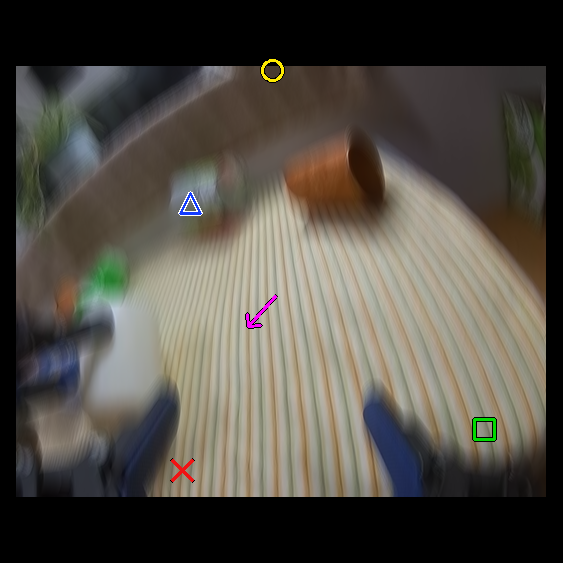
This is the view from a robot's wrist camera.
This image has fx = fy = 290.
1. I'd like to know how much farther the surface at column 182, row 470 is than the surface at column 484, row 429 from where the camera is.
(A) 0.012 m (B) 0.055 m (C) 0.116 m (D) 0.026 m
(B) 0.055 m
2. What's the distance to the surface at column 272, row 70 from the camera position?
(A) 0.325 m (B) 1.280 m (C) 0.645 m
(A) 0.325 m
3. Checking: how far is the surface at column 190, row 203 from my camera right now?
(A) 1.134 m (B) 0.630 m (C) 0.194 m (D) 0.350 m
(D) 0.350 m
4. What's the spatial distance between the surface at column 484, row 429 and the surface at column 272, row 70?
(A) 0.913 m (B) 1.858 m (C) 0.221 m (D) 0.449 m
(D) 0.449 m
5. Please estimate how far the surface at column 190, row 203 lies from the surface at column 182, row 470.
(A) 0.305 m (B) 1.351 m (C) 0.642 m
(A) 0.305 m
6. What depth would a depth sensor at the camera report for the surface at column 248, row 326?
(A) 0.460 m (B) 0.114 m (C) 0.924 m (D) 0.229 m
(D) 0.229 m
